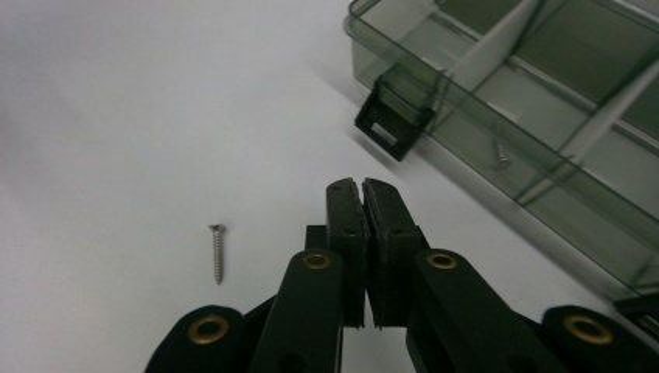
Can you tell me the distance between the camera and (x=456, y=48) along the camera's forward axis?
170mm

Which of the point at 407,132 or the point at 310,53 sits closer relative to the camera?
the point at 407,132

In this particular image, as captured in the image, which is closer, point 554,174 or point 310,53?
point 554,174

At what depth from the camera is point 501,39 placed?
0.134 metres

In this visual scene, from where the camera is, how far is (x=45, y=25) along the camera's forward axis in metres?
0.206

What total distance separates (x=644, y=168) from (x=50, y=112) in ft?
0.940

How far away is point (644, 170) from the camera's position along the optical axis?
0.457 ft

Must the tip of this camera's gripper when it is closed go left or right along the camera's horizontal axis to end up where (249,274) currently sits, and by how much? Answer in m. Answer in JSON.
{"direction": "left", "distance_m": 0.042}

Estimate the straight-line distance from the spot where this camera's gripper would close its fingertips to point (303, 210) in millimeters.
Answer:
41

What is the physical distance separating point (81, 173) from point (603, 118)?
8.70 inches

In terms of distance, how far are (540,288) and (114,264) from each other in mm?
175

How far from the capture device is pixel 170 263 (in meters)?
0.145

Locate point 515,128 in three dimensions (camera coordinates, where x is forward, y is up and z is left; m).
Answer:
(0.107, 0.018, -0.059)

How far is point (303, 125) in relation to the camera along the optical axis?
6.44 inches

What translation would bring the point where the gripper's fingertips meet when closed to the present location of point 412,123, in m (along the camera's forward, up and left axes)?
(0.021, 0.031, -0.024)

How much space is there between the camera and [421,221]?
14.1 centimetres

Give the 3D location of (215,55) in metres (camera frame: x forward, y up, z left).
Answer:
(0.185, 0.072, 0.063)

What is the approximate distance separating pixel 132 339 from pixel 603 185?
17.4 centimetres

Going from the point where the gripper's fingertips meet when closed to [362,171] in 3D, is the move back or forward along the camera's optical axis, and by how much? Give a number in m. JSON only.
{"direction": "forward", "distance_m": 0.040}

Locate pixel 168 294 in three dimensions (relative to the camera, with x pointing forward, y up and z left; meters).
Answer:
(0.140, -0.045, 0.067)

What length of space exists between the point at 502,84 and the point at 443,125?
0.172ft

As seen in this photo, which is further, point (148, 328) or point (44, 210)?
point (44, 210)

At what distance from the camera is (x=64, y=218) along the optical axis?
0.516ft

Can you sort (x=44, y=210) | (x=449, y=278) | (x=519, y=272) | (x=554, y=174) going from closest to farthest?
(x=449, y=278) → (x=554, y=174) → (x=519, y=272) → (x=44, y=210)

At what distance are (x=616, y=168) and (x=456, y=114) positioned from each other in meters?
0.078

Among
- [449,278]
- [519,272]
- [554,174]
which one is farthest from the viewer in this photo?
[519,272]

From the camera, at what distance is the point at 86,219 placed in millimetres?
156
